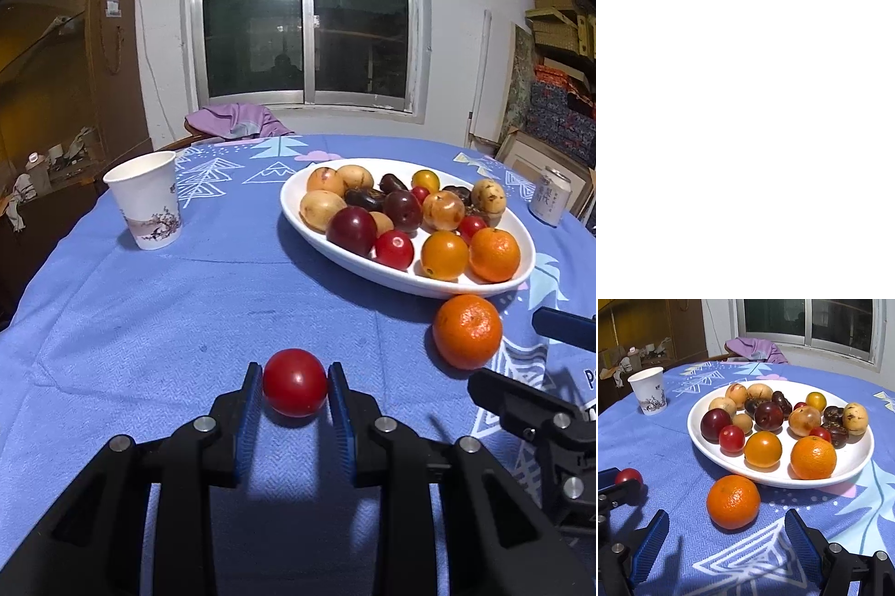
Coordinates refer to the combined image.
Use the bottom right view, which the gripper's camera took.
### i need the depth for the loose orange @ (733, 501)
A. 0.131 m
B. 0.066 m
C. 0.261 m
A

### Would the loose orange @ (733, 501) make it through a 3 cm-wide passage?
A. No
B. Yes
A

